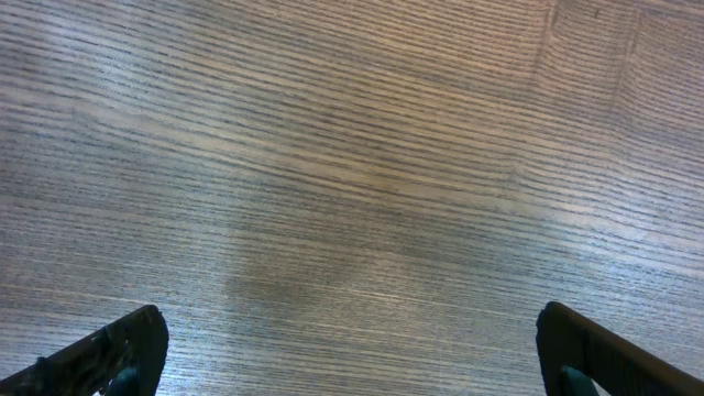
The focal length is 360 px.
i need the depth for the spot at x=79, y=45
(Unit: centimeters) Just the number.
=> 12.6
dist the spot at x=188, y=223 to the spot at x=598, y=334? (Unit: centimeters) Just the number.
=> 12.9
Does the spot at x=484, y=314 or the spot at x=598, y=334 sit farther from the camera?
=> spot at x=484, y=314
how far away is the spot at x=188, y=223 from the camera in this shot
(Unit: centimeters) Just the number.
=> 13.3
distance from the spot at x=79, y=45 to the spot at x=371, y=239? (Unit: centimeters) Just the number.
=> 12.7
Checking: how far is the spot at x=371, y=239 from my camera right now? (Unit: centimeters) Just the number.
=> 14.0
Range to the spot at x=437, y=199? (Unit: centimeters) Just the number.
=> 14.1
